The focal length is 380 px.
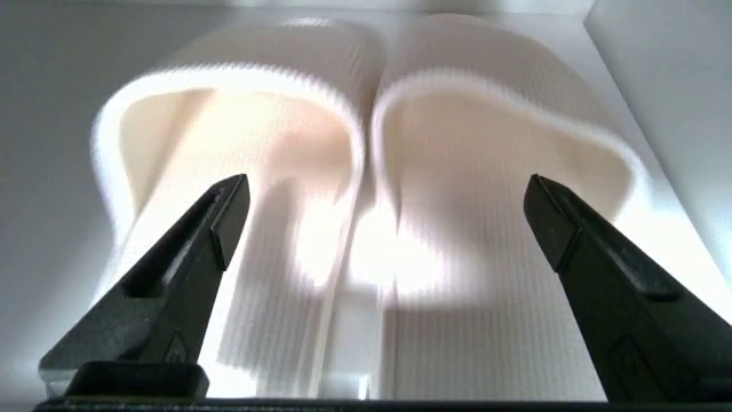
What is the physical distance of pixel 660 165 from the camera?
18.0 cm

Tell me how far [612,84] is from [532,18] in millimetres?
81

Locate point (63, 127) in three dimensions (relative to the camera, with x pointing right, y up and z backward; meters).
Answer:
(-0.146, 0.037, -0.184)

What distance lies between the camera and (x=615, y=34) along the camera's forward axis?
0.705 feet

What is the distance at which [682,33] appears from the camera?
16.7 cm

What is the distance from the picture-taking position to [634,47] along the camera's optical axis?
19.8cm

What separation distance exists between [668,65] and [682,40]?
0.011m

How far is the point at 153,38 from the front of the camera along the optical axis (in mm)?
232

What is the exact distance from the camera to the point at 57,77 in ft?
0.679

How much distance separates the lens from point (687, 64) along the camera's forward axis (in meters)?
0.164

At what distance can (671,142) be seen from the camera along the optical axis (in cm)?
17.2

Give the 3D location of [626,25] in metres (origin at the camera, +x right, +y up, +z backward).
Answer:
(0.144, 0.098, -0.206)

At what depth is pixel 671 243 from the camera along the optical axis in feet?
0.532

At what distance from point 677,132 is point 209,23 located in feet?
0.879

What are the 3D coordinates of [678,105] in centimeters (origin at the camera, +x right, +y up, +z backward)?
(14.2, 4.4, -16.8)
